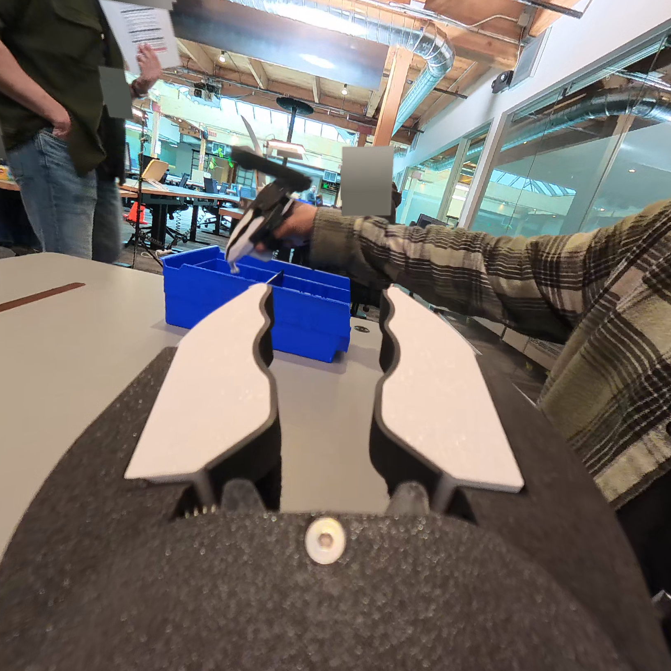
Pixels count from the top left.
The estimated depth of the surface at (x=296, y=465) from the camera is 31 cm.
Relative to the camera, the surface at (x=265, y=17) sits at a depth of 331 cm.
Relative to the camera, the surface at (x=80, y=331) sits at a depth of 43 cm.
